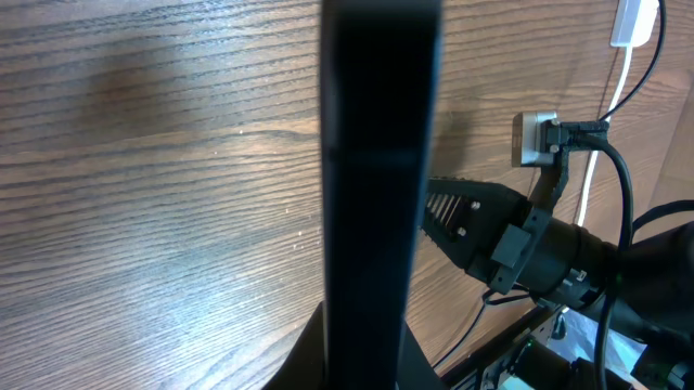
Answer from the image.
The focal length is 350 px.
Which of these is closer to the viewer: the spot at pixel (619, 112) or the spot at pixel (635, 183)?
the spot at pixel (619, 112)
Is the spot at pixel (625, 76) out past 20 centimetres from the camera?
yes
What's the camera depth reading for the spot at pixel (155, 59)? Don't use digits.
eighteen centimetres
